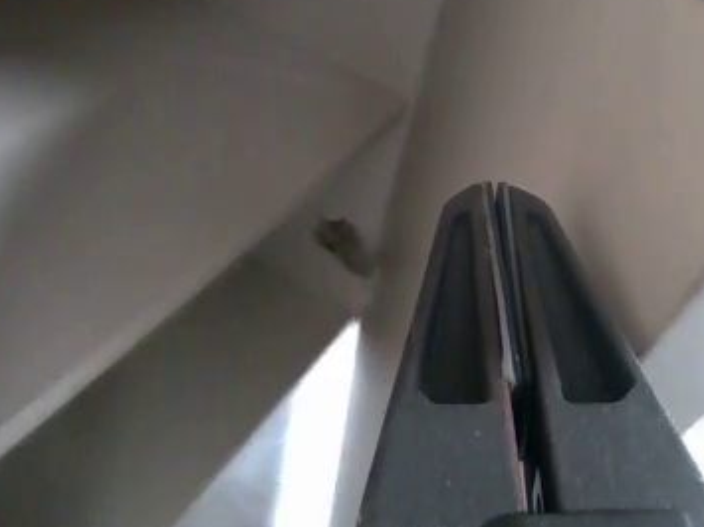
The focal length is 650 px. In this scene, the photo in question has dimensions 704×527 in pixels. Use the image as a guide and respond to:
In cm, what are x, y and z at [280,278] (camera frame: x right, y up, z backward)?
(-7.1, -1.5, -68.9)

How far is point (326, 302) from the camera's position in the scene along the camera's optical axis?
67.2 cm

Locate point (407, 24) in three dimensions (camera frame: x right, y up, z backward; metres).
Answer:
(0.039, 0.165, -0.437)

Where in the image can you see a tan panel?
(649,94)

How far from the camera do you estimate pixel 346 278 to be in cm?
62.8

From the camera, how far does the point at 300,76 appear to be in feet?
1.54

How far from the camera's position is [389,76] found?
47.1 centimetres

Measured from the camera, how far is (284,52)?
18.94 inches

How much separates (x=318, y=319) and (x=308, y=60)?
272 mm

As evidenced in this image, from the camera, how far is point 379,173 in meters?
0.53

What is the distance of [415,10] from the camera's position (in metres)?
0.43

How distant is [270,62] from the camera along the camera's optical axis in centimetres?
46.9
